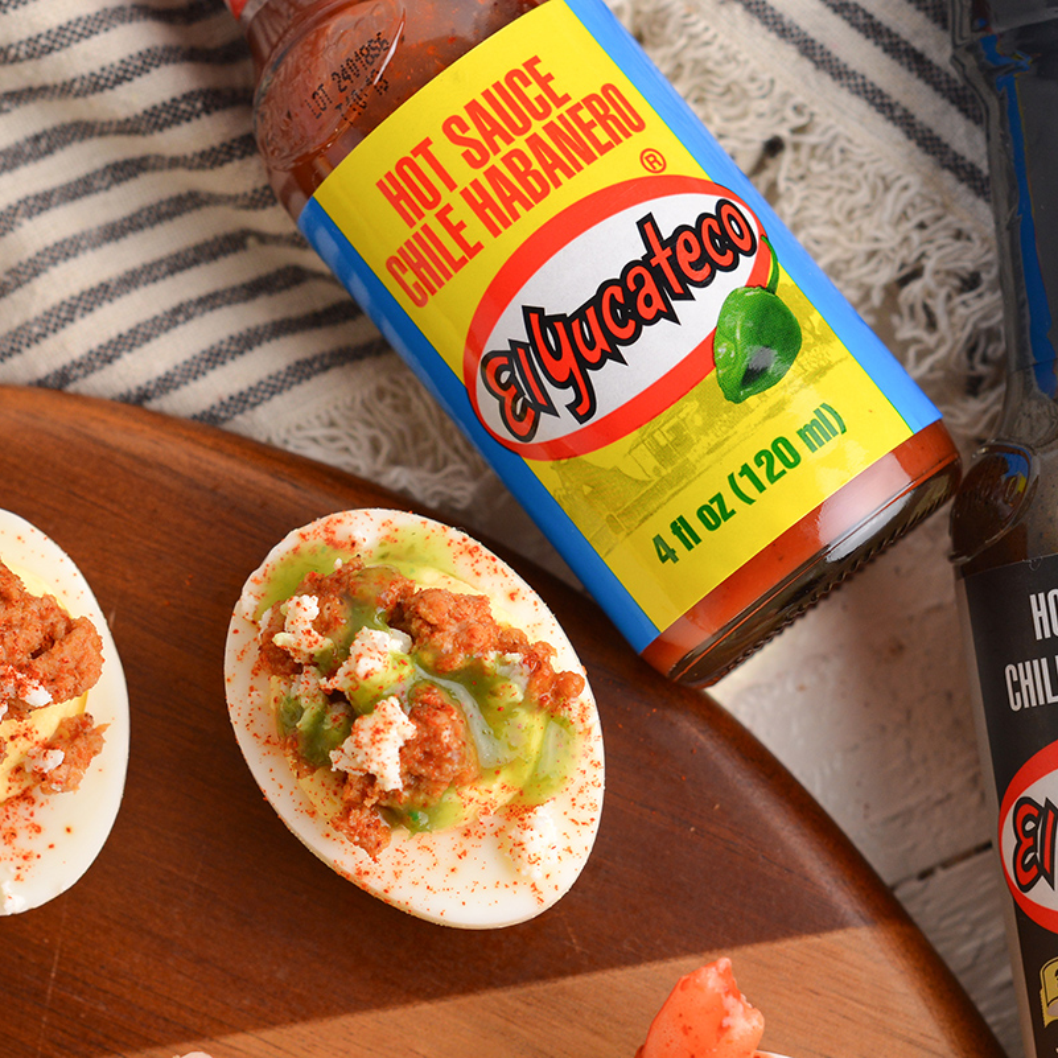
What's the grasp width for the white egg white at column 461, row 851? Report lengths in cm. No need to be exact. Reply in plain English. Maybe 4cm.
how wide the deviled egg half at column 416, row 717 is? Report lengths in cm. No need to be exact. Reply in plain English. Maybe 4cm.
